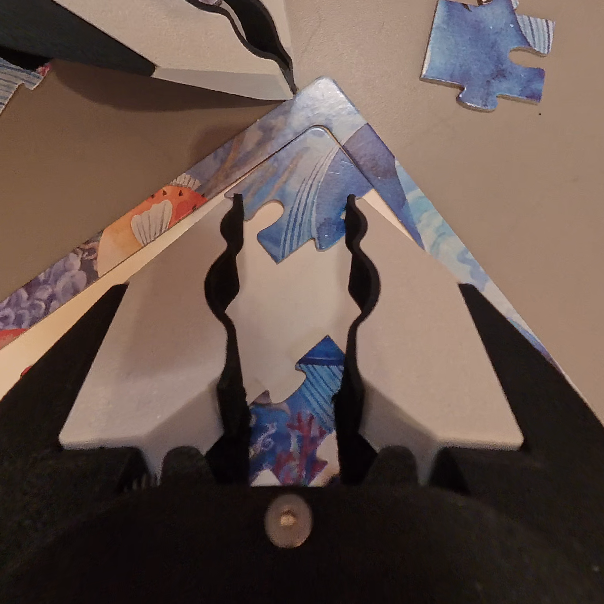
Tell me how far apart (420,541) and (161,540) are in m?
0.030

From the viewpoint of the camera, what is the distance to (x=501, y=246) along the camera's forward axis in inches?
6.02

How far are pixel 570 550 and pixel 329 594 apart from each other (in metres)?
0.031

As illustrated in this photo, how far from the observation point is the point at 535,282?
153 millimetres

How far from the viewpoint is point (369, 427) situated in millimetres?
78

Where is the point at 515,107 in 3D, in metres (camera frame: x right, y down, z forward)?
(0.083, -0.077, 0.150)

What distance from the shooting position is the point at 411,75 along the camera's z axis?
0.149 m

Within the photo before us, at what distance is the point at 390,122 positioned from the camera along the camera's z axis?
15.1cm

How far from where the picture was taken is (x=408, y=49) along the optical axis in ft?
0.488

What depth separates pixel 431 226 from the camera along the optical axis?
15.3 cm

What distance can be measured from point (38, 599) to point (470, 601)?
0.046 metres

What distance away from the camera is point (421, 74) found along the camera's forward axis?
0.490ft

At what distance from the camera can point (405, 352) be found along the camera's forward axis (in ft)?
0.261

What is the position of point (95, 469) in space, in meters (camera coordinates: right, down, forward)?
(-0.029, 0.023, 0.062)

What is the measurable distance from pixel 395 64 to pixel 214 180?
0.281 feet

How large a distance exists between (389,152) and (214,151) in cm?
6.8

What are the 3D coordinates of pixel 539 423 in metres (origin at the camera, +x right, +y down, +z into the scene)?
(0.038, 0.018, 0.070)
